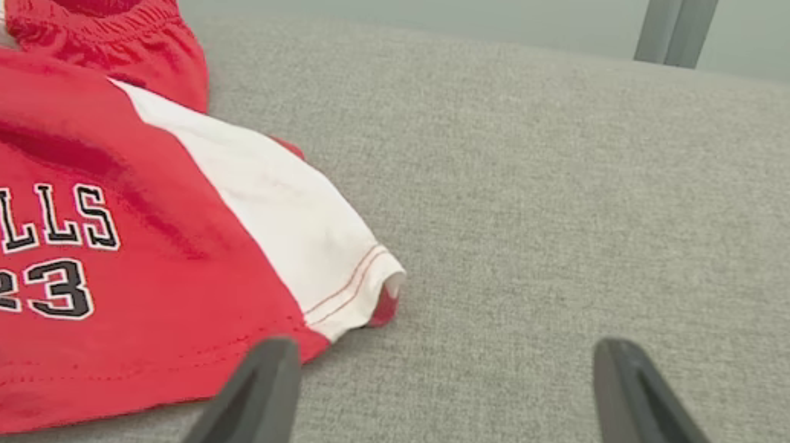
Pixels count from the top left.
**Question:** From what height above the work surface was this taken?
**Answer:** Approx. 16.9 centimetres

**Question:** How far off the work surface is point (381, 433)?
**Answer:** Approx. 0.0 centimetres

